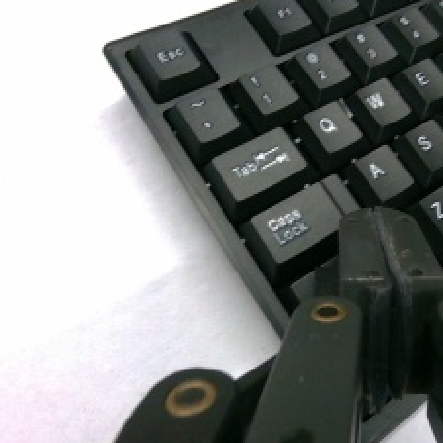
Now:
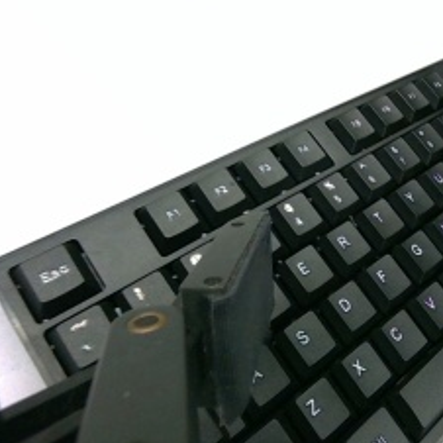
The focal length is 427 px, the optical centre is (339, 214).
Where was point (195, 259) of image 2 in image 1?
[309, 58]
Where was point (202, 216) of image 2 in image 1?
[314, 21]
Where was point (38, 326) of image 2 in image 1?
[157, 106]
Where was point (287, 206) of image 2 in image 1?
[402, 19]
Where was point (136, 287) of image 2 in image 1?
[253, 77]
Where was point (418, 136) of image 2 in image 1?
out of view
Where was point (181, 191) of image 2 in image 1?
out of view
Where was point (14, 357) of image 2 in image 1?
[131, 152]
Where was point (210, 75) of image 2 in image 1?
out of view
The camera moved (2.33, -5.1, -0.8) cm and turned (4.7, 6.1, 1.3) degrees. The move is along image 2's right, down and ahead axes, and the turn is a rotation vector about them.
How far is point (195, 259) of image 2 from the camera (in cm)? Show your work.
In image 1: (309, 58)
Lens distortion: small
Without the rotation = (309, 58) rotated by (-4.7, -6.1, -1.3) degrees = (261, 96)
Shift in y = 96 − 259 = -163 px
Pixels from centre = 96 − 214 = -118 px
Depth = (focal length × move down − pixels from centre × move ahead) ÷ shift = (427 × (-5.1) − (-118) × (-0.8)) ÷ (-163) = (-2177.7 − 94.4) ÷ (-163) = -2272.1 ÷ (-163) = 13.9 cm
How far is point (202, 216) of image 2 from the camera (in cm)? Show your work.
In image 1: (314, 21)
Lens distortion: small
Without the rotation = (314, 21) rotated by (-4.7, -6.1, -1.3) degrees = (266, 61)
Shift in y = 61 − 216 = -155 px
Pixels from centre = 61 − 214 = -153 px
Depth = (focal length × move down − pixels from centre × move ahead) ÷ shift = (427 × (-5.1) − (-153) × (-0.8)) ÷ (-155) = (-2177.7 − 122.4) ÷ (-155) = -2300.1 ÷ (-155) = 14.8 cm
